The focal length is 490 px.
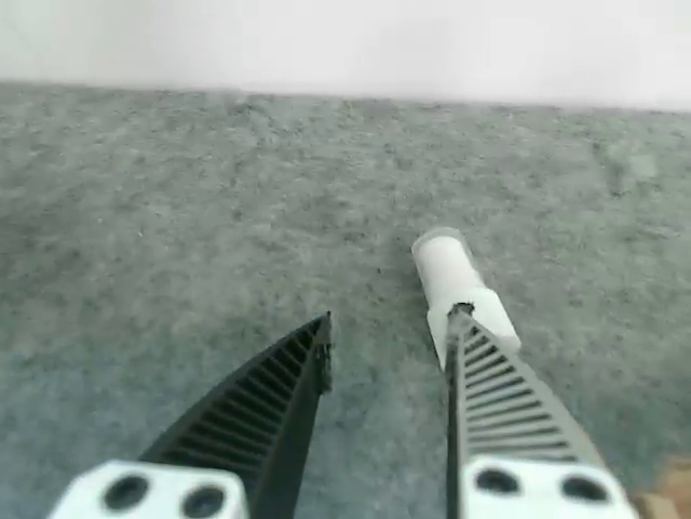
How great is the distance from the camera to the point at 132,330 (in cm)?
14.7

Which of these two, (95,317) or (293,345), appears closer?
(293,345)

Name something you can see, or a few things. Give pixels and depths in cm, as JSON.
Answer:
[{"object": "carpet", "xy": [163, 216], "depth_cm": 17.0}]

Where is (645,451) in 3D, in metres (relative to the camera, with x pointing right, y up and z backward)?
(0.082, -0.053, -0.133)

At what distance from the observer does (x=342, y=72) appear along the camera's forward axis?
0.202 meters

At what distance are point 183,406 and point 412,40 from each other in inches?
6.09

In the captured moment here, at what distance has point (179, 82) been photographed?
0.674ft

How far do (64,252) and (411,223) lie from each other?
0.117 metres

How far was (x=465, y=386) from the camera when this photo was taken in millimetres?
100

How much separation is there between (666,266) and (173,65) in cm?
19.9

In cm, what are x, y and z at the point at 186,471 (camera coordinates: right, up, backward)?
(-2.5, -3.3, -7.7)

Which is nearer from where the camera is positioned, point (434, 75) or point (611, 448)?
point (611, 448)

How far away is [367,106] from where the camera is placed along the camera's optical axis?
0.666 feet

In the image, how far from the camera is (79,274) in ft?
0.514

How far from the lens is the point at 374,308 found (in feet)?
0.504

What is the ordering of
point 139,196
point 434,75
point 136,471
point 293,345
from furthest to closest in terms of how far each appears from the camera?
point 434,75 > point 139,196 > point 293,345 > point 136,471

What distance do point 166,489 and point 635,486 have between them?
0.120 m

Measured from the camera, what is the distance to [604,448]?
134 mm
